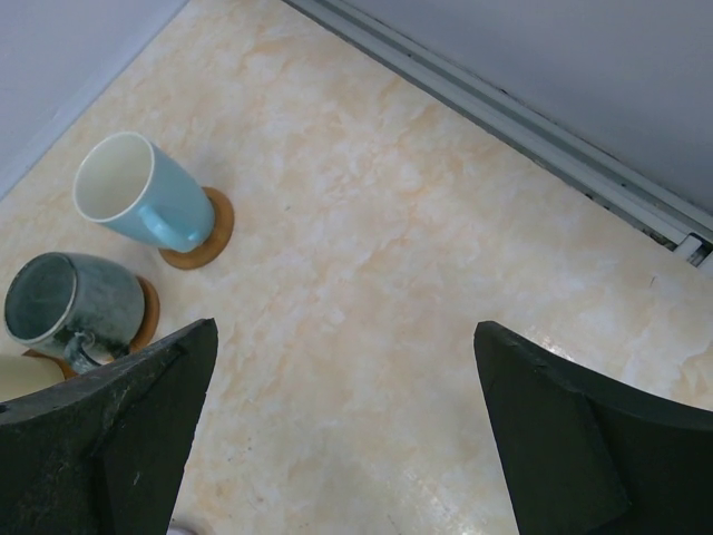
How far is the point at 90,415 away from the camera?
0.257 ft

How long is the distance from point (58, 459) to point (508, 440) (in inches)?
4.09

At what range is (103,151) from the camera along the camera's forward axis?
14.53 inches

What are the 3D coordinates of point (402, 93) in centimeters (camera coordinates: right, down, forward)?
(4.5, -17.1, 41.9)

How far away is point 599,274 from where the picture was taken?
12.58 inches

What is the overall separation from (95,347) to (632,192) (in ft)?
1.48

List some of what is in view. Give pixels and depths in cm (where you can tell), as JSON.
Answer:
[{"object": "blue cup", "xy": [134, 195]}, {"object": "rail", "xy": [524, 123], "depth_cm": 37.4}]

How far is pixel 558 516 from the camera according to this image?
0.09m

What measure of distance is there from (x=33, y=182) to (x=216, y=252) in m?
0.32

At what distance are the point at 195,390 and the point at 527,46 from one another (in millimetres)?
338

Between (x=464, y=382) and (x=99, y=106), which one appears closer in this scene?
(x=464, y=382)

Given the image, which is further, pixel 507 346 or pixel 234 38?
pixel 234 38

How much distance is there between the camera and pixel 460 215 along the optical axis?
0.37 metres

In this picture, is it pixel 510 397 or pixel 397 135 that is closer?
pixel 510 397

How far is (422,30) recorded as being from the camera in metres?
0.42

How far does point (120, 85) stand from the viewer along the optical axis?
0.56 meters

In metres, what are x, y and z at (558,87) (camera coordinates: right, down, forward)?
(0.159, -0.144, 0.340)

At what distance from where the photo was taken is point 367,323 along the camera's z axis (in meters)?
0.36
